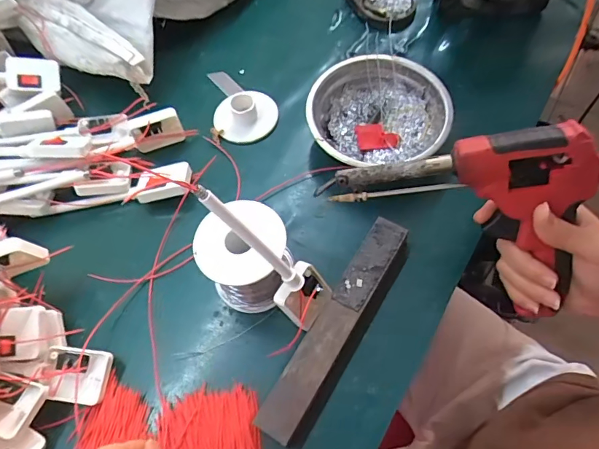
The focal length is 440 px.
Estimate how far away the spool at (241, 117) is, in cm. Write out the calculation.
Endpoints: (213, 117), (278, 117)
Physical span ≈ 6.6 cm
Span in the image = 278 − 213 = 65 px
Depth = focal length × physical span / span in the image = 440 × 6.6 / 65 = 44.7 cm
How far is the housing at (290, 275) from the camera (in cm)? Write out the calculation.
Endpoints: (200, 185), (308, 331)
Physical span ≈ 12.0 cm
Span in the image = √((308 − 200)² + (331 − 185)²) = 182 px
Depth = focal length × physical span / span in the image = 440 × 12.0 / 182 = 29.0 cm
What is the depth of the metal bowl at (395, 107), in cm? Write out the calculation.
Endpoints: (305, 110), (454, 110)
Physical span ≈ 13.8 cm
Span in the image = 454 − 305 = 149 px
Depth = focal length × physical span / span in the image = 440 × 13.8 / 149 = 40.8 cm
